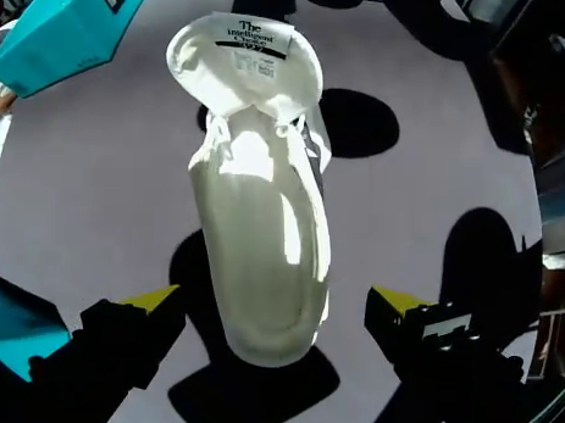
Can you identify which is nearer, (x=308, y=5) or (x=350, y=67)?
(x=350, y=67)

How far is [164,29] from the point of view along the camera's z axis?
11.91 inches

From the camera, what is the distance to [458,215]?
235 millimetres

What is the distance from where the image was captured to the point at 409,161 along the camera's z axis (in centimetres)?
24.8

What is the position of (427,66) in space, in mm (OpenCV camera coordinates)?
(200, -192, 269)

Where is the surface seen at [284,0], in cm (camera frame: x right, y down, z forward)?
(0.6, -32.5, 30.1)

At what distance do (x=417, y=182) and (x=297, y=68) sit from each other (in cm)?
19.6

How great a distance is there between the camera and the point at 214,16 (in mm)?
84

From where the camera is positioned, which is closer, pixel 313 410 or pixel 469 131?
pixel 313 410

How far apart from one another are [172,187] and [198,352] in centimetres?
17.4

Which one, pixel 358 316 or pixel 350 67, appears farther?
pixel 350 67

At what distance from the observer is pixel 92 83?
11.49 inches

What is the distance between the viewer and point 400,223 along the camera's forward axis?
0.237 m

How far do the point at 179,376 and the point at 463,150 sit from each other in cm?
40.5

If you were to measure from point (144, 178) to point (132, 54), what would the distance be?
0.740 ft

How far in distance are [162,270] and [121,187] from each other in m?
0.110

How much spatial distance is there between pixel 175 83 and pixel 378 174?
0.267m

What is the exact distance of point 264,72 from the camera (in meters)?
0.116

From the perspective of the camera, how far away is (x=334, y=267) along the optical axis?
9.18 inches

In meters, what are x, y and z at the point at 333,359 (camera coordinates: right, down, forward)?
(0.050, 0.143, 0.217)

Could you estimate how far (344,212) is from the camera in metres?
0.242
